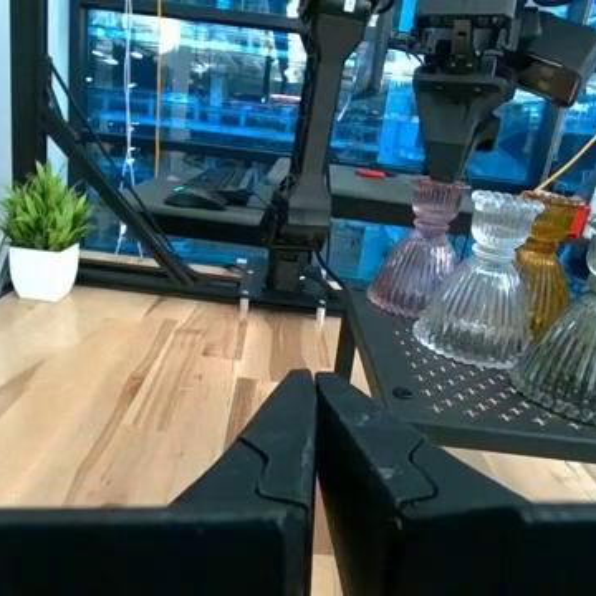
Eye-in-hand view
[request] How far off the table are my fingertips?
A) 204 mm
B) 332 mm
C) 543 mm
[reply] A) 204 mm
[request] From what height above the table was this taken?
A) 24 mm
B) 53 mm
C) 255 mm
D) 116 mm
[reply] C) 255 mm
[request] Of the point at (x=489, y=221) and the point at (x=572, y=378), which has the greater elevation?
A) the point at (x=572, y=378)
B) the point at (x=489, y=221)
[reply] B) the point at (x=489, y=221)
